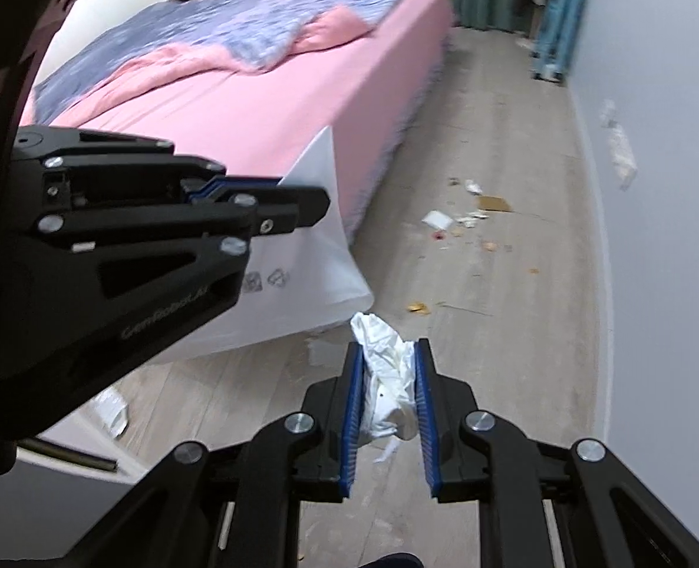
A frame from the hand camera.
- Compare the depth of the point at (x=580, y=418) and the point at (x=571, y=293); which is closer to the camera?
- Closer: the point at (x=580, y=418)
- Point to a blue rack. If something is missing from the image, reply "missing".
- (x=561, y=7)
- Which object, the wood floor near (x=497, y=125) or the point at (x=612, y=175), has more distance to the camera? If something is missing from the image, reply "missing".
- The wood floor near (x=497, y=125) is farther.
